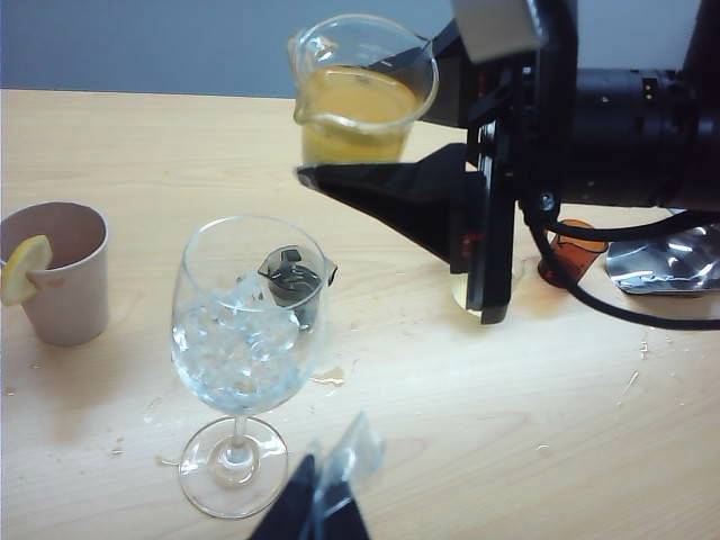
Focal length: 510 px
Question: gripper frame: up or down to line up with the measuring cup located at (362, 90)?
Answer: It's up.

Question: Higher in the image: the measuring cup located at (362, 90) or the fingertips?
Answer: In the image, the measuring cup located at (362, 90) appears higher than the fingertips.

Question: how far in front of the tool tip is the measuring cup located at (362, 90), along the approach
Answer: I'd say 6.5 inches.

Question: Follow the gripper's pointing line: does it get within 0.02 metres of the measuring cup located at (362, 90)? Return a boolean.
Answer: false

